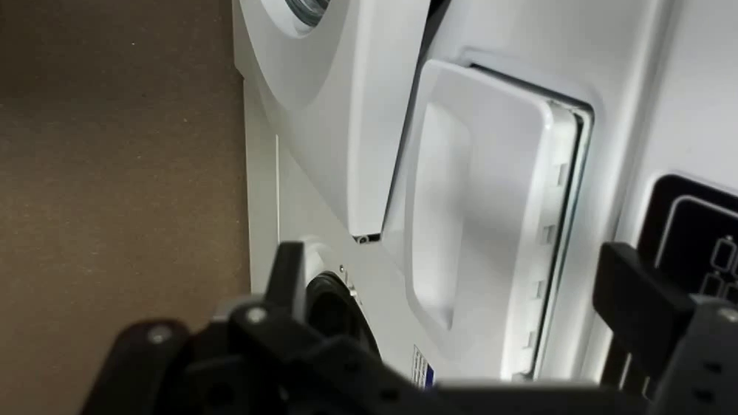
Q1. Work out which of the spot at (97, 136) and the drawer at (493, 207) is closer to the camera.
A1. Going with the drawer at (493, 207).

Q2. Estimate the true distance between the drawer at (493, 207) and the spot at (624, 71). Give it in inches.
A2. roughly 3.0 in

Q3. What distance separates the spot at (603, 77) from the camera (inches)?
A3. Looks like 7.7 in.

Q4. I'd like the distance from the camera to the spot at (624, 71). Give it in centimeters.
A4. It's about 18.5 cm away.

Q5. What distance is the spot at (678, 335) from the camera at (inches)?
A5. Looks like 5.0 in.

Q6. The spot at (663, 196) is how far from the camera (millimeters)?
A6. Maybe 178 mm.

